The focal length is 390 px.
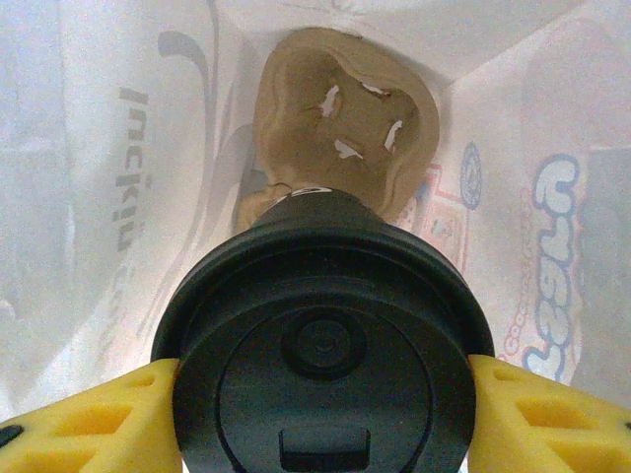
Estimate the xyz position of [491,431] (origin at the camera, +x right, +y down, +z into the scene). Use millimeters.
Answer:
(35, 38, 75)

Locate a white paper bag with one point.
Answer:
(108, 197)

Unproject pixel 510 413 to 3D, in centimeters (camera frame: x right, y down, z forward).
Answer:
(3.5, 3.2, 6.8)

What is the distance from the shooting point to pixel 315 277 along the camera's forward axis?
77mm

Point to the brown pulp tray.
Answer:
[340,113]

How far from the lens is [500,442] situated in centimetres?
7.2

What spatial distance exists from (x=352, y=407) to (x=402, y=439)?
14 mm

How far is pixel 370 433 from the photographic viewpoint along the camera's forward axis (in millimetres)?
85

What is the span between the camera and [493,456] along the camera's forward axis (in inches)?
2.94

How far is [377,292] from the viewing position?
7.7cm

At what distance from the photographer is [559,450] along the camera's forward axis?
5.7 cm

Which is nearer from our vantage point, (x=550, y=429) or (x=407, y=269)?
(x=550, y=429)

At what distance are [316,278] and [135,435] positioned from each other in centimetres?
4.3

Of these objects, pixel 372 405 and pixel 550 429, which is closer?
pixel 550 429

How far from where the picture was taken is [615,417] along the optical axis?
0.212 feet

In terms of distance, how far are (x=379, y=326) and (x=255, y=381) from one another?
0.094ft

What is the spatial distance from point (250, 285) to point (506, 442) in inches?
2.21

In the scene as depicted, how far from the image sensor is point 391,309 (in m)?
0.077
